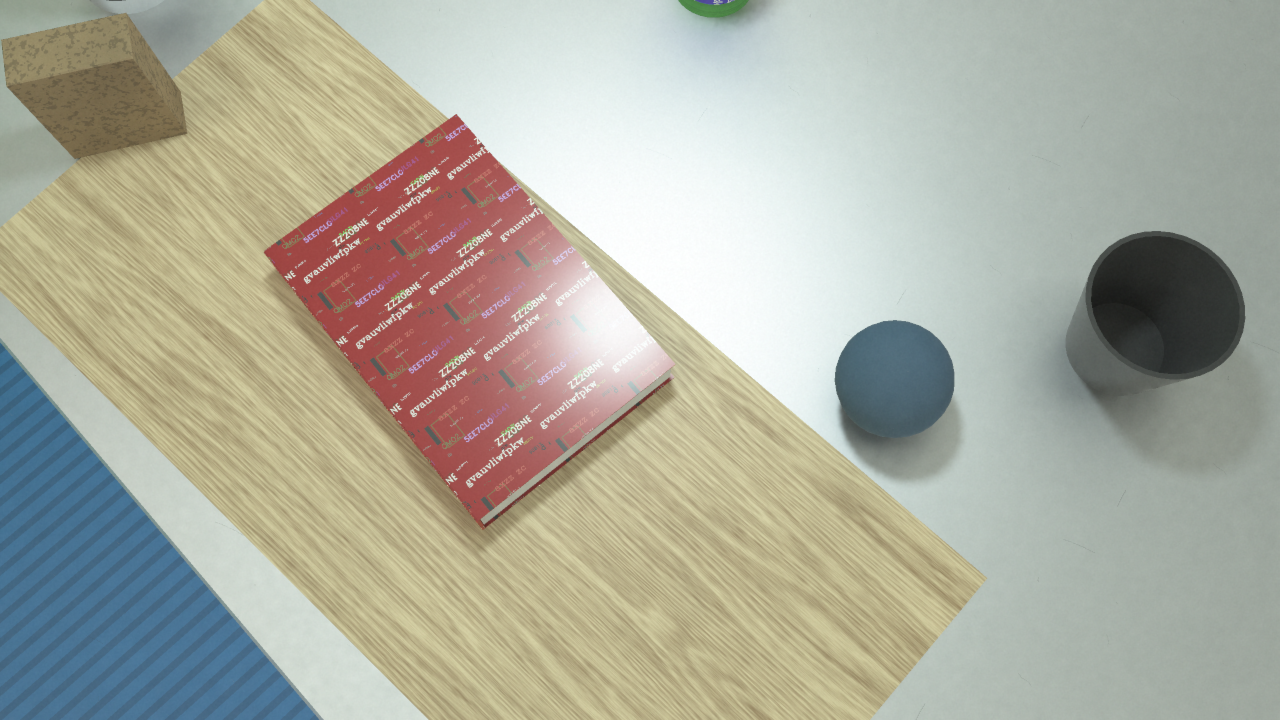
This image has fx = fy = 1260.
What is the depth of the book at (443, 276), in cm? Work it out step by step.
Physical span ~ 21.2 cm
Endpoints: (365, 178), (581, 450)
Apparent span = sqrt((581 - 365)**2 + (450 - 178)**2) = 347 px
Depth = focal length * physical span / apparent span = 1260 * 21.2 / 347 = 77.0 cm
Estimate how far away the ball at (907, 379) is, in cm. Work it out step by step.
Physical span ~ 6.5 cm
Endpoints: (835, 379), (954, 379)
Apparent span = 954 - 835 = 119 px
Depth = focal length * physical span / apparent span = 1260 * 6.5 / 119 = 68.8 cm
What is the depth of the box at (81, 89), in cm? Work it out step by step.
Physical span ~ 8.4 cm
Endpoints: (21, 102), (166, 71)
Apparent span = sqrt((166 - 21)**2 + (102 - 71)**2) = 148 px
Depth = focal length * physical span / apparent span = 1260 * 8.4 / 148 = 71.5 cm
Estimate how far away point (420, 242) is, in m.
0.750
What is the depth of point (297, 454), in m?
0.738
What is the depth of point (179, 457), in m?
0.738
